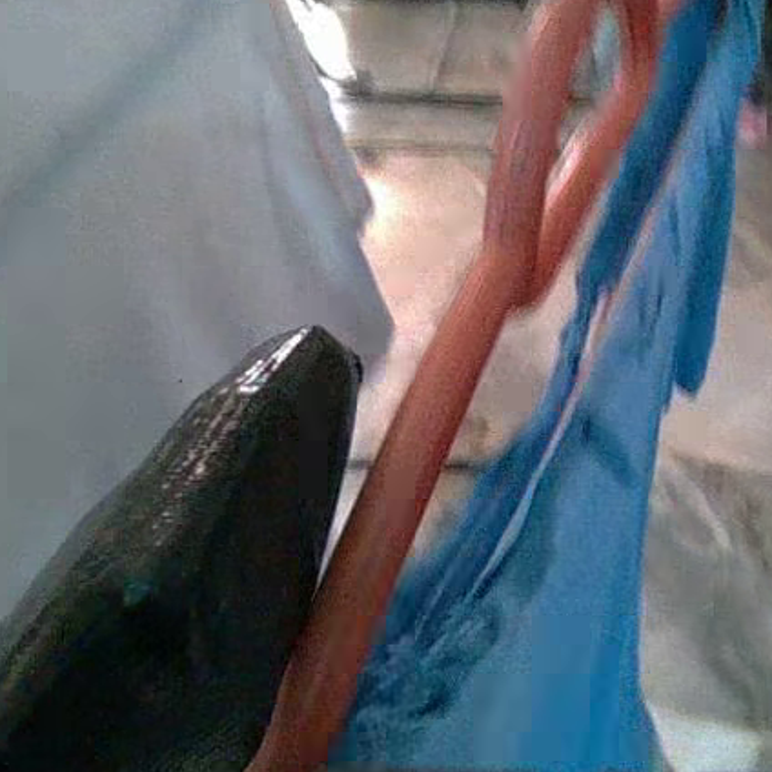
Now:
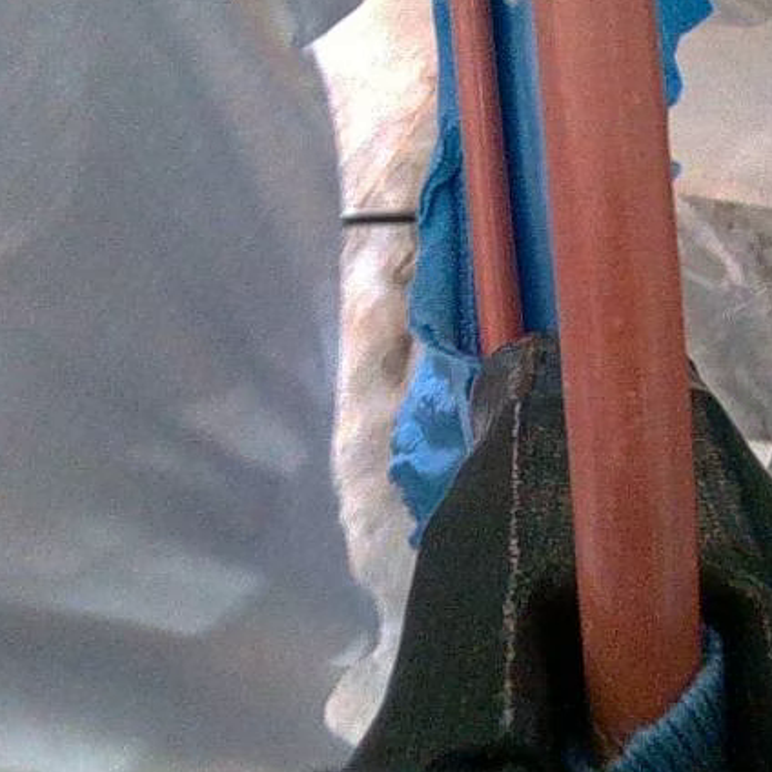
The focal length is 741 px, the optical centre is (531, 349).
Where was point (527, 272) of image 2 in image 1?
moved
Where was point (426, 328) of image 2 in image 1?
moved
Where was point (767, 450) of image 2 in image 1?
[753, 744]
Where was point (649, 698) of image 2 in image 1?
out of view
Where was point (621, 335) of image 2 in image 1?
out of view
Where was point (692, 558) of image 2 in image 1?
on the gripper
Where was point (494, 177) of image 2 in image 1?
moved
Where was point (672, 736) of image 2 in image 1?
out of view
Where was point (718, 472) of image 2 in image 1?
on the gripper
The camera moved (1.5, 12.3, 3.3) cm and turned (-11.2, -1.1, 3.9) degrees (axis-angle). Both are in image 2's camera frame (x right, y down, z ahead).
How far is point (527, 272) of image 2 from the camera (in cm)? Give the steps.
Match in image 1: it moved, so can't triangulate
Estimated depth: about 10.8 cm
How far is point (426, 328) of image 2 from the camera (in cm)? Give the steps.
Match in image 1: it moved, so can't triangulate
Estimated depth: about 12.2 cm
